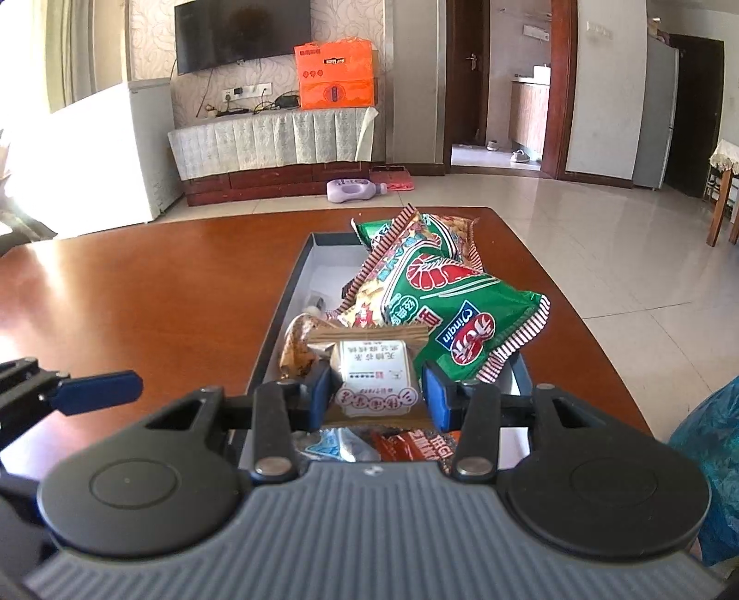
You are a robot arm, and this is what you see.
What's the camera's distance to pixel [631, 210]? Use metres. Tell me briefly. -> Depth: 1.93 m.
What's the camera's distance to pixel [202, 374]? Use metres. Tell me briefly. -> Depth: 0.25 m.
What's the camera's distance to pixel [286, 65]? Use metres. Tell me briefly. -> Depth: 1.85 m.
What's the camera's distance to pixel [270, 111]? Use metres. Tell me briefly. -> Depth: 1.78 m.
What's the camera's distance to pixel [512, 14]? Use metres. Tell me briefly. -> Depth: 2.58 m.
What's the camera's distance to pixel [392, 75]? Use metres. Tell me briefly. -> Depth: 1.90 m.
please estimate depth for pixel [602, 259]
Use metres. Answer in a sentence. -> Its depth is about 1.32 m.
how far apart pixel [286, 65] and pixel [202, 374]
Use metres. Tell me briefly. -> About 2.24 m apart.
